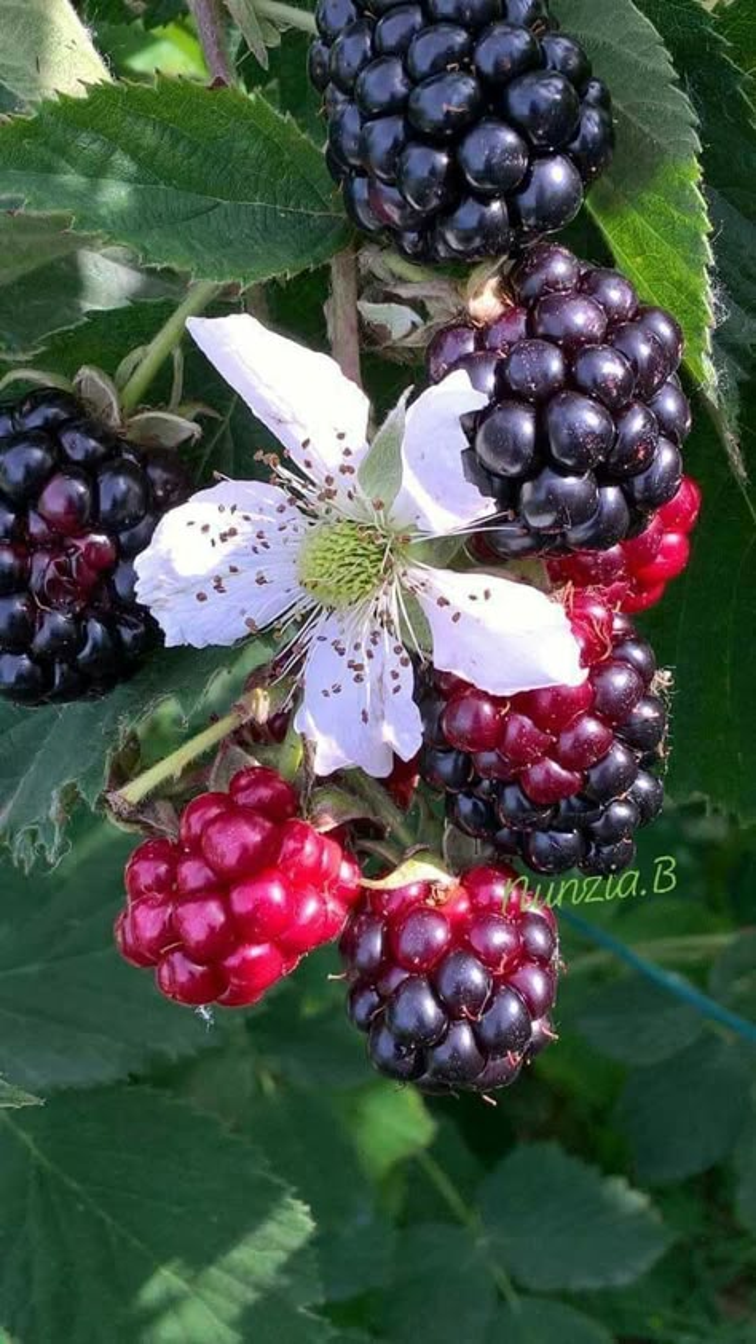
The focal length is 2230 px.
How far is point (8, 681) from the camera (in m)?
0.189
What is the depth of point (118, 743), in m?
0.192
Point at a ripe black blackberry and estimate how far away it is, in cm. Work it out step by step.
Location: (571, 408)
Edge pixels: (559, 246), (578, 549)
Apparent span = √((578 - 559)² + (549 - 246)²) = 304 px
Real span ≈ 2.3 cm
Depth = focal length · real span / apparent span = 2230 · 2.3 / 304 = 16.9 cm
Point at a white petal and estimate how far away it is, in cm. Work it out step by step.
Location: (291, 394)
Edge pixels: (190, 318), (361, 461)
Apparent span = √((361 - 190)² + (461 - 318)²) = 223 px
Real span ≈ 1.8 cm
Depth = focal length · real span / apparent span = 2230 · 1.8 / 223 = 18.0 cm
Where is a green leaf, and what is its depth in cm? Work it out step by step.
Location: (568, 1222)
Edge pixels: (482, 1186), (657, 1258)
Apparent span = √((657 - 482)² + (1258 - 1186)²) = 189 px
Real span ≈ 2.6 cm
Depth = focal length · real span / apparent span = 2230 · 2.6 / 189 = 30.7 cm
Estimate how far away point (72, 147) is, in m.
0.179
